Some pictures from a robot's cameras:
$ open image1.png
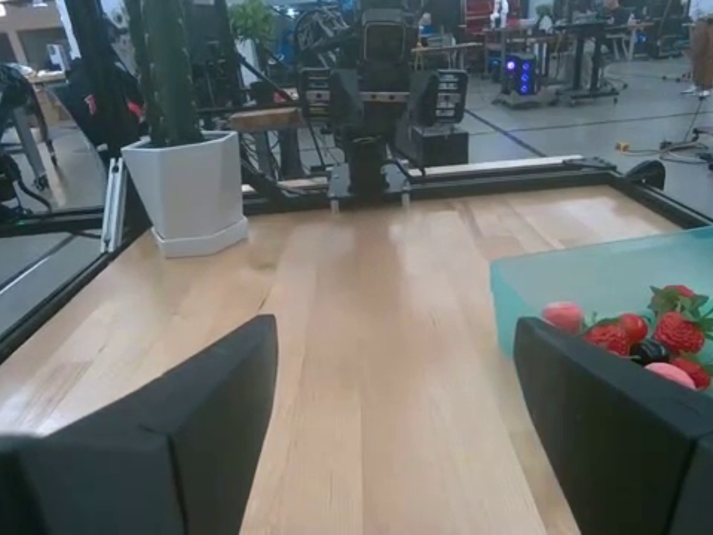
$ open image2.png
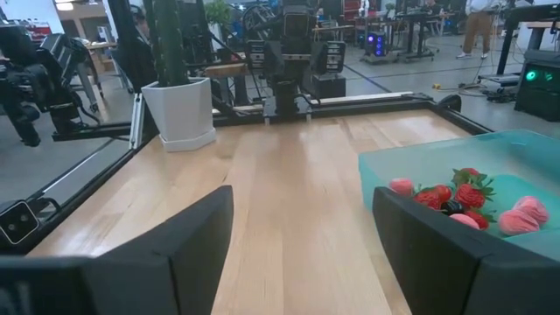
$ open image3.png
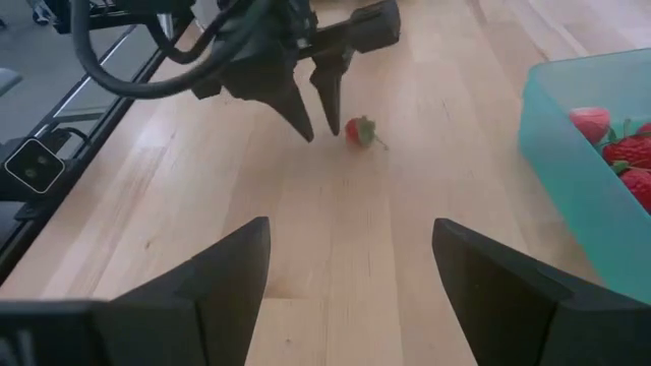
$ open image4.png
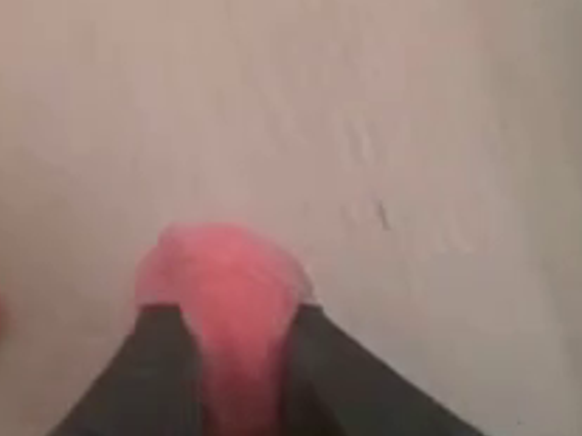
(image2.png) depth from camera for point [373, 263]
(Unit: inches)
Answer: 11.6 inches
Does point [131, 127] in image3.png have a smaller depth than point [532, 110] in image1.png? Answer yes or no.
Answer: Yes
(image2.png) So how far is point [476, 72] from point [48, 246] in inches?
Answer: 196.2 inches
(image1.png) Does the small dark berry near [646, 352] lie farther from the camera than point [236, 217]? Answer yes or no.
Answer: No
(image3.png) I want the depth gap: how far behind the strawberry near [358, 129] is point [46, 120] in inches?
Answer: 68.6 inches
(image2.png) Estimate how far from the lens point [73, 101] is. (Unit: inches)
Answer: 29.7 inches
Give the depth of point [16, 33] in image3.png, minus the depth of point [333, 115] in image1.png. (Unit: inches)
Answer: 107.9 inches
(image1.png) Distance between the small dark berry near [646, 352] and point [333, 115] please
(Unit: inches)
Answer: 15.5 inches
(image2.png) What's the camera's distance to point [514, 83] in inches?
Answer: 130.5 inches
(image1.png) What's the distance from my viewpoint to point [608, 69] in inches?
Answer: 194.0 inches
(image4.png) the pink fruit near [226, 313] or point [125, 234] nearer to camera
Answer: The pink fruit near [226, 313]
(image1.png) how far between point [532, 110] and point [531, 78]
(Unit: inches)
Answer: 12.7 inches
